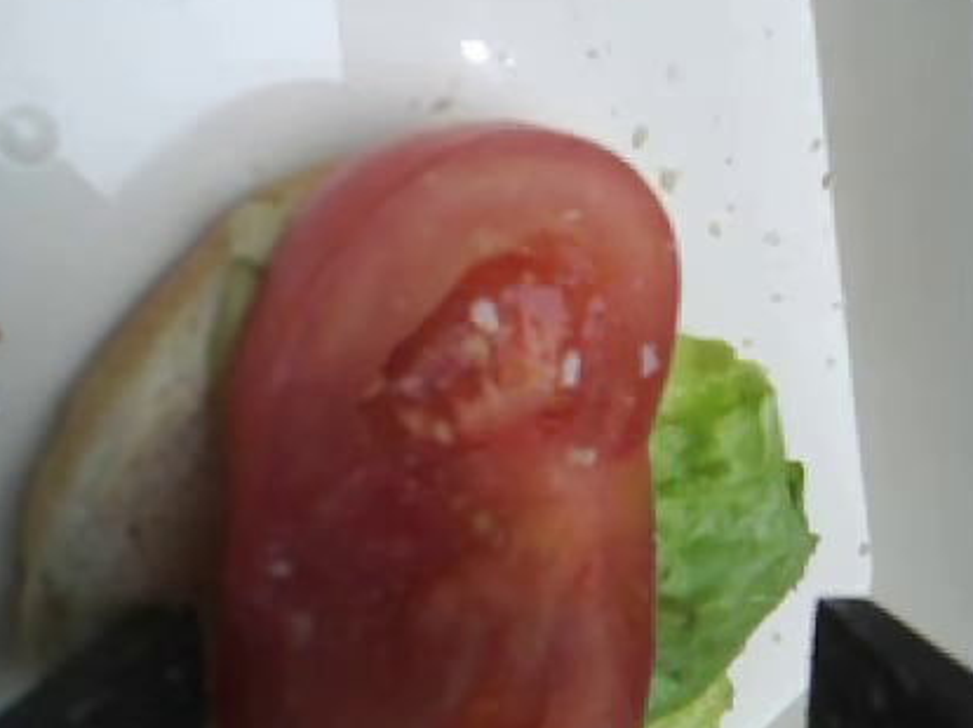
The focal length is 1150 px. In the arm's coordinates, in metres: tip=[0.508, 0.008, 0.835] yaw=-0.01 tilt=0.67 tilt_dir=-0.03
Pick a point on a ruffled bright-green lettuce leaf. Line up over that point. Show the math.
Ruffled bright-green lettuce leaf: pixel (722, 508)
Spot straight below the gripper: (437, 629)
Gap right in the image ≈ 0.055 m
Gap up in the image ≈ -0.004 m
Image right, in the arm's axes = (cos(yaw), sin(yaw)) = (cos(-0.01), sin(-0.01)) = (1.000, -0.010)
Image up, in the arm's axes = (-sin(yaw), cos(yaw)) = (0.010, 1.000)
Move = gap right · image right + gap up · image up = 0.055 · (1.000, -0.010) + (-0.004) · (0.010, 1.000) = (0.055, -0.005) m
Goal = tip + move = (0.508, 0.008) + (0.055, -0.005) = (0.563, 0.003) m
Length of the move = √(0.055² + (-0.005)²) = 0.055 m
Lined up before the move (within 0.02 m)? 0.055 ≥ 0.02, so no
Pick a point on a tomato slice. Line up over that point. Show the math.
Tomato slice: pixel (454, 508)
Spot straight below the gripper: (437, 629)
Gap right in the image ≈ 0.005 m
Gap up in the image ≈ 0.012 m
Image right, in the arm's axes = (cos(yaw), sin(yaw)) = (cos(-0.01), sin(-0.01)) = (1.000, -0.010)
Image up, in the arm's axes = (-sin(yaw), cos(yaw)) = (0.010, 1.000)
Move = gap right · image right + gap up · image up = 0.005 · (1.000, -0.010) + 0.012 · (0.010, 1.000) = (0.005, 0.012) m
Goal = tip + move = (0.508, 0.008) + (0.005, 0.012) = (0.513, 0.020) m
Length of the move = √(0.005² + 0.012²) = 0.013 m
Lined up before the move (within 0.02 m)? 0.013 < 0.02, so yes
